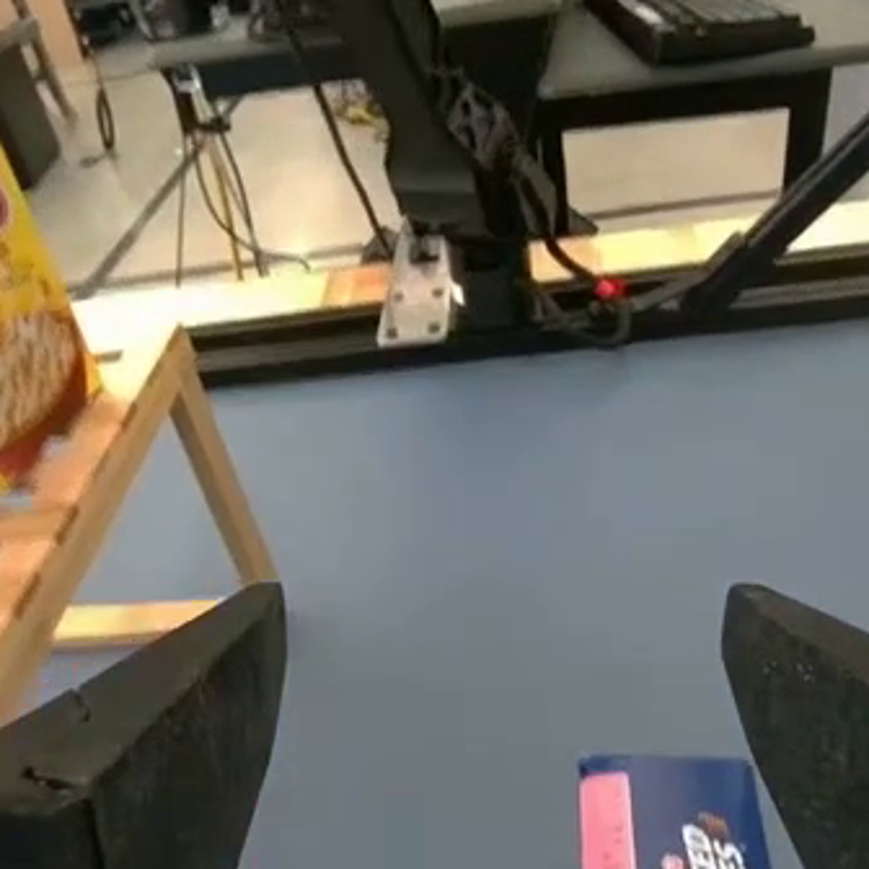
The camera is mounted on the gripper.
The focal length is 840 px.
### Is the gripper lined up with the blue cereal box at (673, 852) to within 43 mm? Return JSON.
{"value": false}

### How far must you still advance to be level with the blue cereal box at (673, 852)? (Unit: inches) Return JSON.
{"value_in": 1.7}

